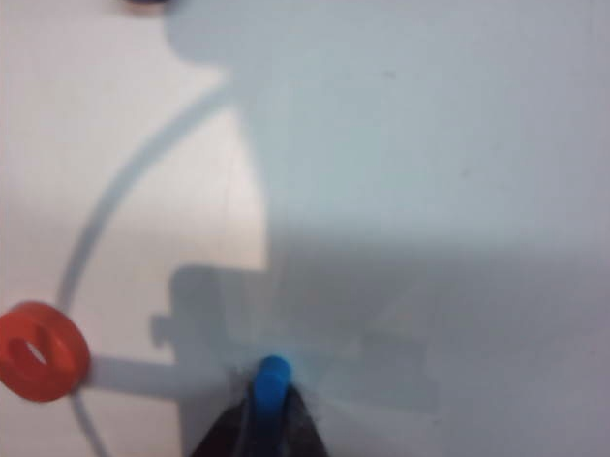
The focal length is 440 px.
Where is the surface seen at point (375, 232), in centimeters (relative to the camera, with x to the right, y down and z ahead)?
(1.4, 0.1, 8.7)

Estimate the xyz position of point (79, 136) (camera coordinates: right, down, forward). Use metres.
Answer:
(-0.046, -0.019, 0.091)

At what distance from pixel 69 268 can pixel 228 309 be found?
38 millimetres

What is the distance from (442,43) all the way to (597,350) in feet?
0.217

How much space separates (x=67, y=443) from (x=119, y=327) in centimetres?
4.2

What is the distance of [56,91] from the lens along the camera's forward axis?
89 millimetres

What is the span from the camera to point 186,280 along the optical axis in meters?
0.097

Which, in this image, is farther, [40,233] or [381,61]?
[40,233]

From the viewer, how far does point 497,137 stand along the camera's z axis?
0.077 meters

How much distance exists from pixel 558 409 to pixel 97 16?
0.394 ft

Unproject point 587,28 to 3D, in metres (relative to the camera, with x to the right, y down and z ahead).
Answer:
(0.045, -0.032, 0.070)

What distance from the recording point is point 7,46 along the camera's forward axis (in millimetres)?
88

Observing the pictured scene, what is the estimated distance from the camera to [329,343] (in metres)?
0.096

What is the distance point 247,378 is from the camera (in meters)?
0.103

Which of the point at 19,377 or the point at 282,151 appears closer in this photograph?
the point at 282,151

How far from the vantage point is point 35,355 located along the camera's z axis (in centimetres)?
10.9

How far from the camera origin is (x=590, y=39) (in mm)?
71

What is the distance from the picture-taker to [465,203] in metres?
0.082

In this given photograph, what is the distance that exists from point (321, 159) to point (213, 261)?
33 mm
